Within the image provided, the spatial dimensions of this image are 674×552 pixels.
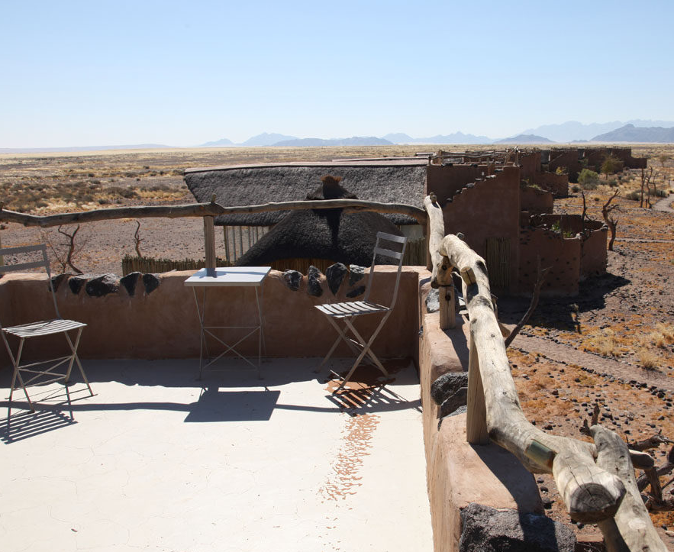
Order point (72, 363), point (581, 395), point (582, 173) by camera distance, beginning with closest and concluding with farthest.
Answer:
point (72, 363), point (581, 395), point (582, 173)

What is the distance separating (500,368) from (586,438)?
14.6ft

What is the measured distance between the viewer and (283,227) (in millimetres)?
10241

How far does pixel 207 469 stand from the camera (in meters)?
3.73

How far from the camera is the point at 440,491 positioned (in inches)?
100

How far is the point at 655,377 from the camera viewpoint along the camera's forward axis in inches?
301

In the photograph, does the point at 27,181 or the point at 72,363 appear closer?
the point at 72,363

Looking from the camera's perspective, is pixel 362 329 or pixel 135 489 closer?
pixel 135 489

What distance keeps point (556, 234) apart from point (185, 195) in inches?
1043

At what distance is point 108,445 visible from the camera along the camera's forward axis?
4.06m

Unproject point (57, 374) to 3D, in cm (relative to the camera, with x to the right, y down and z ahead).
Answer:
(-242, 85, 521)

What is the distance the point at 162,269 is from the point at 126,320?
5976mm

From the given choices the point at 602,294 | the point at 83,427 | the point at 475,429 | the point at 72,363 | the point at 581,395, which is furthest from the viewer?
the point at 602,294

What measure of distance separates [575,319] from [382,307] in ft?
22.0

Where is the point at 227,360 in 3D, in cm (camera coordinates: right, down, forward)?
(-101, 78, 558)

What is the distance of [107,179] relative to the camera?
50.6 metres

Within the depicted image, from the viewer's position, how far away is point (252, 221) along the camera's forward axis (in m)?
11.9

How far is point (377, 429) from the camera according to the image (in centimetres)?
423

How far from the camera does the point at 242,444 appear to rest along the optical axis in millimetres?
4029

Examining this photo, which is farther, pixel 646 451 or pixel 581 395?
pixel 581 395

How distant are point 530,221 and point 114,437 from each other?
37.3 ft

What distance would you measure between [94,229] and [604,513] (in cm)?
2373

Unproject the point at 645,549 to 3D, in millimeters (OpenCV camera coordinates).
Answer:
(671, 595, 1333)
